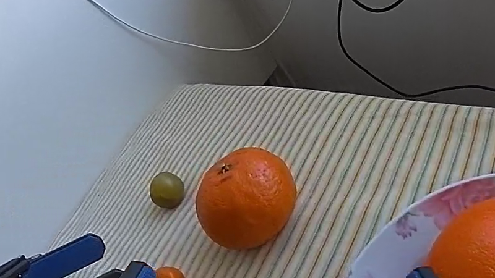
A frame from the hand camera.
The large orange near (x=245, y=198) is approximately 7.1 cm in width.
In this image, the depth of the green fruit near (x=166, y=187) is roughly 33.4 cm.
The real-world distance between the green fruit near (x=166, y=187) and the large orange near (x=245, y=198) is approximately 12.3 cm.
